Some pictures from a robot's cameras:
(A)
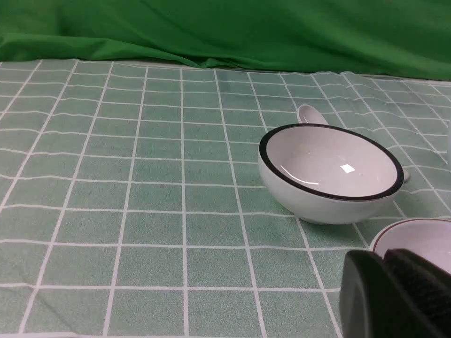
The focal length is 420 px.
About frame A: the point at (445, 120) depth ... 56 cm
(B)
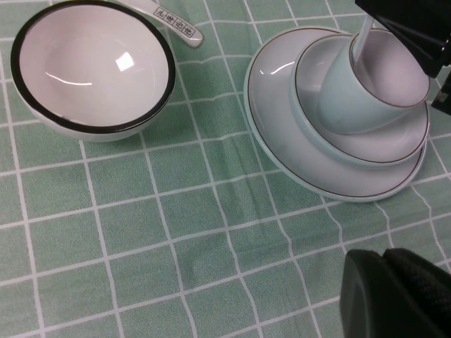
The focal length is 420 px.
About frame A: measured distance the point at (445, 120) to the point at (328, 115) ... 16 cm
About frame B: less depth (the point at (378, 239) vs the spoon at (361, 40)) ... The spoon at (361, 40)
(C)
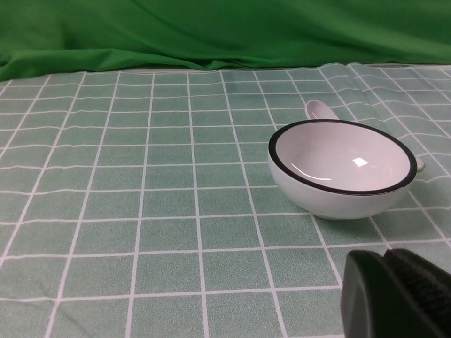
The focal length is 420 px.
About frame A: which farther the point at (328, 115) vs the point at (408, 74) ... The point at (408, 74)
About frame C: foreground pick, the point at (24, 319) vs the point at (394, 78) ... The point at (24, 319)
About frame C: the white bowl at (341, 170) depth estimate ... 37 cm
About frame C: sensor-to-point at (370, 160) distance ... 37 cm
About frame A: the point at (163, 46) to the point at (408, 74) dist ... 37 cm
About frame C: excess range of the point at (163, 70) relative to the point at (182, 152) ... 18 cm
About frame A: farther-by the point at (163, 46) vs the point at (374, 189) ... 28 cm
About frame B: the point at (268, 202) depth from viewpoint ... 36 cm
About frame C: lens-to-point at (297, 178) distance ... 31 cm
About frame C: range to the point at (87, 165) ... 40 cm
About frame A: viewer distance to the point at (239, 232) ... 34 cm
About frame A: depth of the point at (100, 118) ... 46 cm
